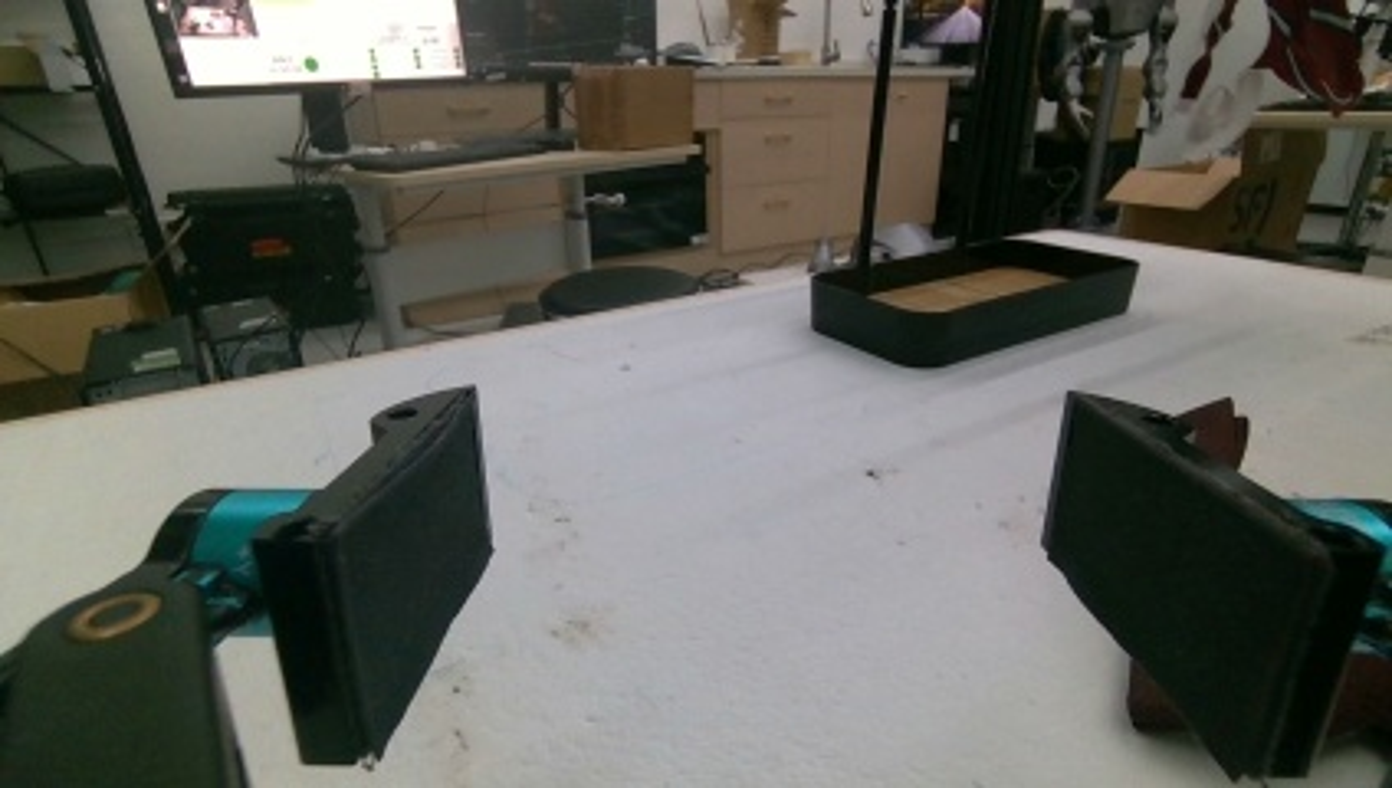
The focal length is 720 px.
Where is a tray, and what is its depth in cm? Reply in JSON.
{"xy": [1006, 297], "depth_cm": 37.4}
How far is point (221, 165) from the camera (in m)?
2.463
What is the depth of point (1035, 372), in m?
0.357
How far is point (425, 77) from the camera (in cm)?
160.4
